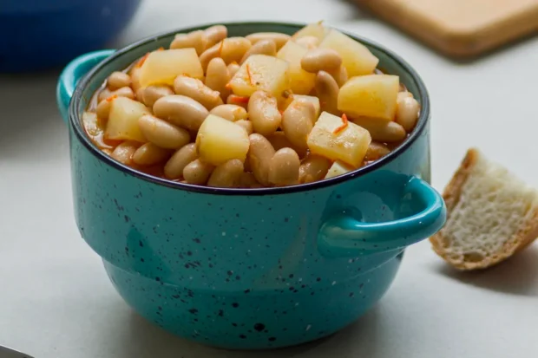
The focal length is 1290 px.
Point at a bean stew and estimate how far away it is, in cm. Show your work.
Location: (252, 108)
Edge pixels: (82, 116), (418, 103)
Size in the image = √((418 − 82)² + (116 − 103)²) = 336 px
Actual size ≈ 11.6 cm
Depth = focal length × actual size / size in the image = 1290 × 11.6 / 336 = 44.5 cm
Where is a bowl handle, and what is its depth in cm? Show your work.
Location: (387, 231)
Edge pixels: (318, 249), (444, 205)
Size in the image = √((444 − 318)² + (249 − 205)²) = 133 px
Actual size ≈ 4.3 cm
Depth = focal length × actual size / size in the image = 1290 × 4.3 / 133 = 41.7 cm
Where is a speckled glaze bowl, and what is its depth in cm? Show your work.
Location: (248, 231)
Edge pixels: (76, 207), (436, 231)
Size in the image = √((436 − 76)² + (231 − 207)²) = 361 px
Actual size ≈ 12.1 cm
Depth = focal length × actual size / size in the image = 1290 × 12.1 / 361 = 43.2 cm
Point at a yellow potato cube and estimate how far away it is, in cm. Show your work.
Location: (169, 67)
Edge pixels: (140, 73), (199, 60)
Size in the image = √((199 − 140)² + (73 − 60)²) = 60 px
Actual size ≈ 2.2 cm
Depth = focal length × actual size / size in the image = 1290 × 2.2 / 60 = 47.3 cm
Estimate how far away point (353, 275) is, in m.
0.439
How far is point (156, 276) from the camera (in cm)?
43.6
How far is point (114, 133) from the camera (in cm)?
44.8
